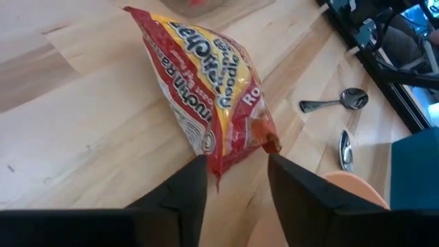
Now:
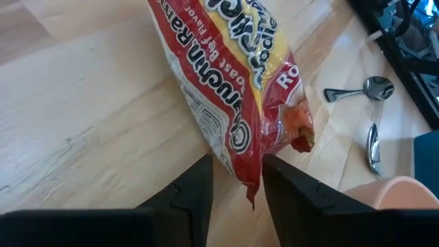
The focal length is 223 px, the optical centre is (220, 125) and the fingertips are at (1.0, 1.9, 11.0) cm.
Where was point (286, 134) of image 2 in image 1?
[254, 140]
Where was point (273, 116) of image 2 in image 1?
[241, 126]
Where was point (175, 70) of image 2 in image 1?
[165, 93]
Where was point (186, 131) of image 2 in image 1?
[175, 138]
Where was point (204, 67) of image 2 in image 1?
[185, 92]
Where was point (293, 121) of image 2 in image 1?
[261, 130]
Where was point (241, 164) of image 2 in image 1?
[209, 161]
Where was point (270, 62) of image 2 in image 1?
[236, 86]
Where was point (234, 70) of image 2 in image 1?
[205, 94]
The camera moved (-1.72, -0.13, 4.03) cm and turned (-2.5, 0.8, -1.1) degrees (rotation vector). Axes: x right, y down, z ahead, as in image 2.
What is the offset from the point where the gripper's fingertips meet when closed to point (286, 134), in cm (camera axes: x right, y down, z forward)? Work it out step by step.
In image 1: (254, 140)
Lens distortion: small
With the camera's turn undone = (254, 140) rotated by (2.5, -0.8, 1.1) degrees = (251, 131)
Shift in x = 251 − 286 = -35 px
Pixels from centre = 251 − 220 = 31 px
Depth = (focal length × move right − pixels from centre × move ahead) / shift = (223 × (-1.72) − 31 × 4.03) / (-35) = (-383.56 − 124.93) / (-35) = -508.49 / (-35) = 14.5 cm
Right of the camera = (x − centre x) × depth / focal length = (286 − 220) × 14.5 / 223 = 4.3 cm
Down from the camera = (y − centre y) × depth / focal length = (134 − 125) × 14.5 / 223 = 0.6 cm
From the fingertips = (right, down, depth) − fingertips = (4.3, 0.6, 14.5) − (1.0, 1.9, 11.0) = (3.3, -1.3, 3.5) cm
Would closing now pinch that exact spot? no
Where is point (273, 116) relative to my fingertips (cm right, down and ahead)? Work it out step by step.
In image 1: (241, 126)
Lens distortion: small
With the camera's turn undone = (241, 126) rotated by (2.5, -0.8, 1.1) degrees = (238, 117)
Shift in x = 238 − 273 = -35 px
Pixels from centre = 238 − 220 = 18 px
Depth = (focal length × move right − pixels from centre × move ahead) / shift = (223 × (-1.72) − 18 × 4.03) / (-35) = (-383.56 − 72.54) / (-35) = -456.1 / (-35) = 13.0 cm
Right of the camera = (x − centre x) × depth / focal length = (273 − 220) × 13.0 / 223 = 3.1 cm
Down from the camera = (y − centre y) × depth / focal length = (116 − 125) × 13.0 / 223 = -0.5 cm
From the fingertips = (right, down, depth) − fingertips = (3.1, -0.5, 13.0) − (1.0, 1.9, 11.0) = (2.1, -2.4, 2.0) cm
Would closing now pinch that exact spot? no
